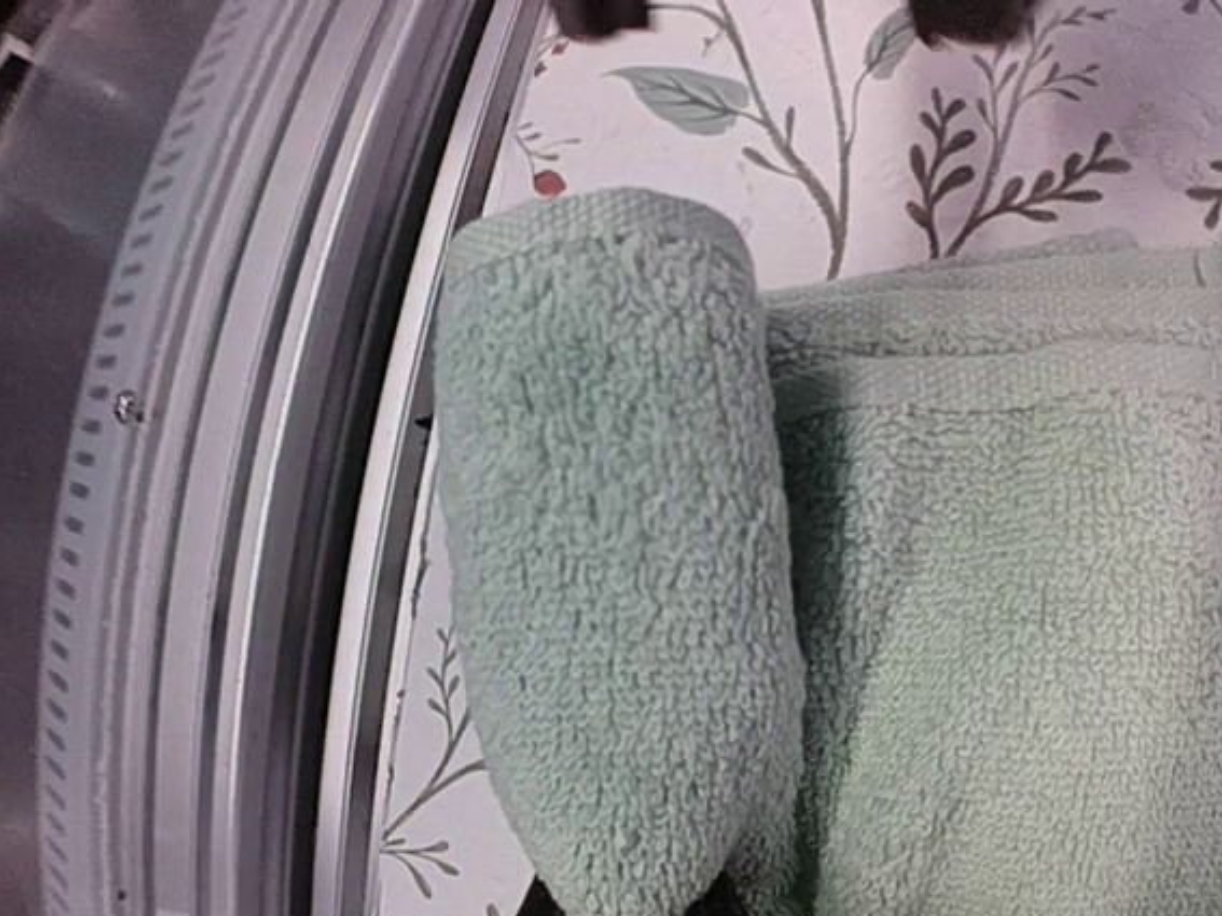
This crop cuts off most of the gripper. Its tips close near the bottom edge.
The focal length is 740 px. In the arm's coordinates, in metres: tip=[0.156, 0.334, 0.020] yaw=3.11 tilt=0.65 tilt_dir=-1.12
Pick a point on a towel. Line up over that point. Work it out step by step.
Towel: at (882, 598)
Where the gripper would land: (633, 888)
Error right in the image ≈ 0.034 m
Error up in the image ≈ 0.039 m
Image right, in the arm's axes = (cos(yaw), sin(yaw)) = (cos(3.11), sin(3.11)) = (-1.000, 0.032)
Image up, in the arm's axes = (-sin(yaw), cos(yaw)) = (-0.032, -1.000)
Move = error right · image right + error up · image up = 0.034 · (-1.000, 0.032) + 0.039 · (-0.032, -1.000) = (-0.035, -0.038) m
Target = tip + move = (0.156, 0.334) + (-0.035, -0.038) = (0.121, 0.296) m
Distance to move = √((-0.035)² + (-0.038)²) = 0.052 m
Lined up before the move (within 0.02 m)? 0.052 ≥ 0.02, so no
